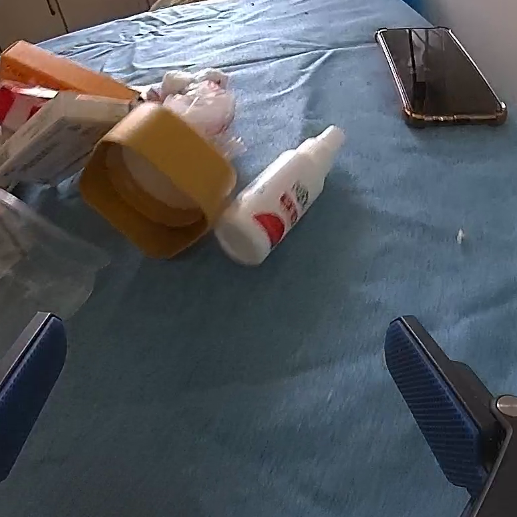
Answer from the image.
Grasp planning: width of the white bottle?
Approx. 0.030 m
Can you tell me which is farther away, the white bottle or the phone?
The phone
Give me the direct distance from the phone at (439,76) to the white bottle at (278,200).
Approx. 0.196 m
